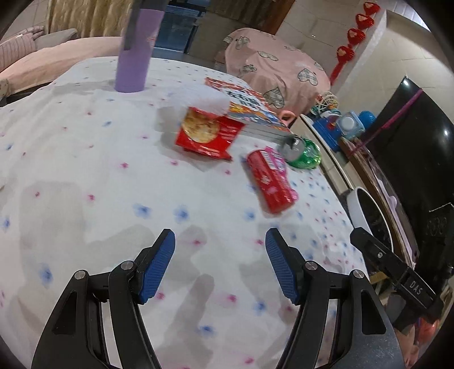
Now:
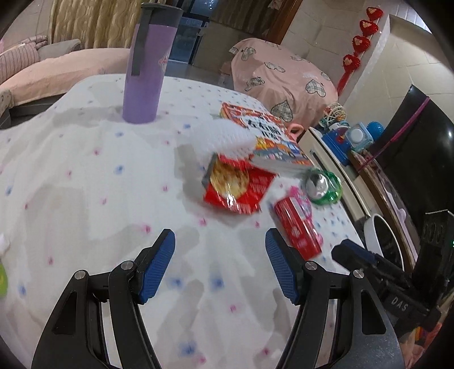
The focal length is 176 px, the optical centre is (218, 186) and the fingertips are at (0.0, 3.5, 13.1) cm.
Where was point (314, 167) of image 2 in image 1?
[291, 133]
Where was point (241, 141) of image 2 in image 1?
[214, 100]
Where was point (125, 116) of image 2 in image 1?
[117, 87]
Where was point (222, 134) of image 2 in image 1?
[197, 94]
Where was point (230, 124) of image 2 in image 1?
[207, 88]
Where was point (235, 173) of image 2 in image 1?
[206, 123]
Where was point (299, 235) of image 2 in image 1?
[269, 182]
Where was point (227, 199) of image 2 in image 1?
[197, 143]
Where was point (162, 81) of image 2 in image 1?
[149, 56]
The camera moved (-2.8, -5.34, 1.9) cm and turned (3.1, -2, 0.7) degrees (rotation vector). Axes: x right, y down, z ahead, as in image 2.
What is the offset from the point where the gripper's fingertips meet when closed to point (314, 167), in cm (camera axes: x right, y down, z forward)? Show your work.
Same point in image 1: (291, 133)
Lens distortion: too large to triangulate
Depth ≈ 30.8 cm
Right of the camera ≈ 18.8 cm
Down from the camera ≈ -3.8 cm
Offset = (right, down, depth) − fingertips = (18.8, -3.8, 30.8) − (0.0, 3.5, 13.1) = (18.8, -7.3, 17.7) cm
Between the fingers? no
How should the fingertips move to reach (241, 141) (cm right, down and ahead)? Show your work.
Same point in image 1: (214, 100)
Lens distortion: too large to triangulate
Depth ≈ 21.5 cm
Right of the camera = (x − centre x) × depth / focal length = (241 − 218) × 21.5 / 176 = 2.8 cm
Down from the camera = (y − centre y) × depth / focal length = (141 − 186) × 21.5 / 176 = -5.5 cm
Offset = (right, down, depth) − fingertips = (2.8, -5.5, 21.5) − (0.0, 3.5, 13.1) = (2.8, -9.0, 8.4) cm
Between the fingers? no
